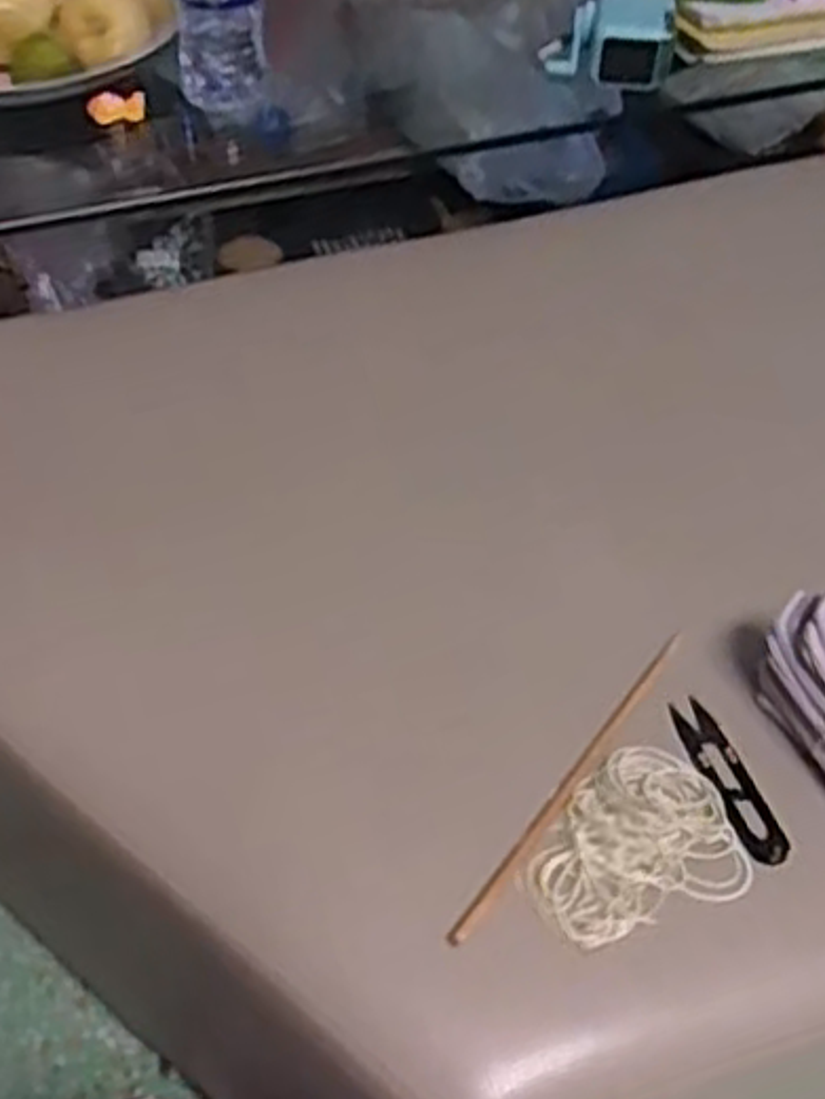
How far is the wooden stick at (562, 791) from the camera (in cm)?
64.8
